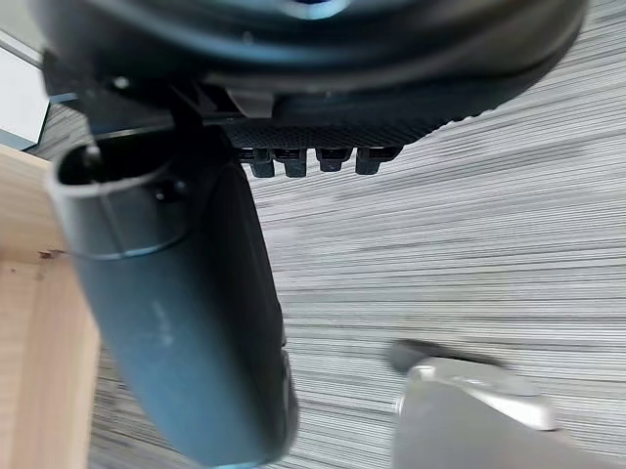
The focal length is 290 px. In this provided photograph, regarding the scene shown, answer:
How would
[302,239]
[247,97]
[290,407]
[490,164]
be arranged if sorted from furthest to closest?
[302,239], [490,164], [290,407], [247,97]

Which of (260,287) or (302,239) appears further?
(302,239)

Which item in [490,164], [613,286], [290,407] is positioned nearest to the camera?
[290,407]

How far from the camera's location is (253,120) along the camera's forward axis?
6.1cm

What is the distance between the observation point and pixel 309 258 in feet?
2.22

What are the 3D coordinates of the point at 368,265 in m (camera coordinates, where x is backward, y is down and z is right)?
(-0.605, 0.057, 0.102)

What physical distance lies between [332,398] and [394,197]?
42.4 centimetres

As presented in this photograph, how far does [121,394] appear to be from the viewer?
885mm

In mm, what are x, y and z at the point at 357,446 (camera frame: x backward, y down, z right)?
(-550, 390, 73)

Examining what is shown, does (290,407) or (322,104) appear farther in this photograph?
(290,407)

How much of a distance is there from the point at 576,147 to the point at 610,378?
35.5 centimetres

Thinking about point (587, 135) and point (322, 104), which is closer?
point (322, 104)

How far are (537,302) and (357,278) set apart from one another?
0.994 ft

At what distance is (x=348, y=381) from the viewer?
58.1 centimetres

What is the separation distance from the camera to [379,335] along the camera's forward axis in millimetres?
569

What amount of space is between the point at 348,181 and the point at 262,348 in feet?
2.05

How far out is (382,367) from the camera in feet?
1.82

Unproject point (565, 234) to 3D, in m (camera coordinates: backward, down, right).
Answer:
(-0.464, -0.005, 0.390)

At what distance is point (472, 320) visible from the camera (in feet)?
1.64

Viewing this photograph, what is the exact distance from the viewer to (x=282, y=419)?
74 mm

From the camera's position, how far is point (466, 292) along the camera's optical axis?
1.684 ft

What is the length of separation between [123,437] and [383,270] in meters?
0.90

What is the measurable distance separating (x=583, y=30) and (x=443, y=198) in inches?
14.69
